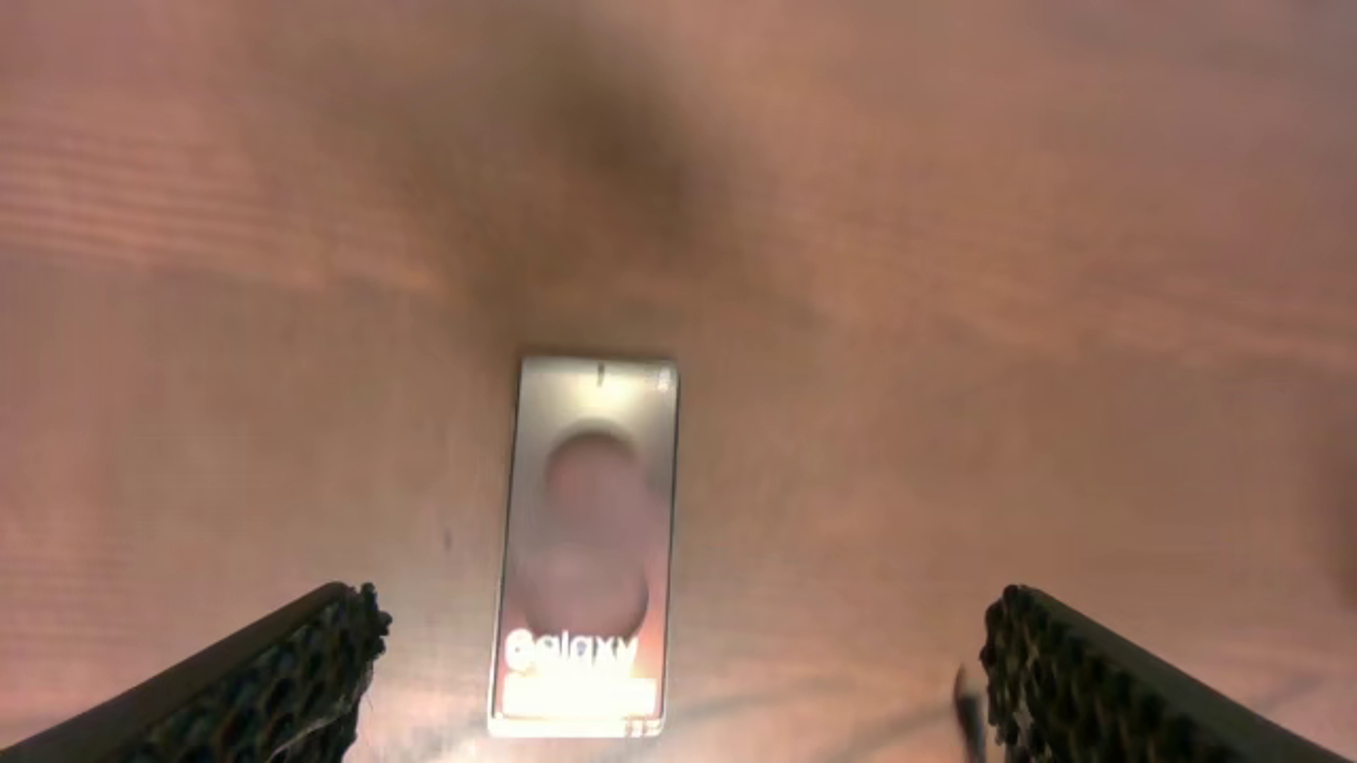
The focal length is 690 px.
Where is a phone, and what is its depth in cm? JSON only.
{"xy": [582, 628], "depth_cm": 30.9}
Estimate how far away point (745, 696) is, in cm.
32.5
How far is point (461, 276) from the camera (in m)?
0.329
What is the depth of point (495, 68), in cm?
34.8
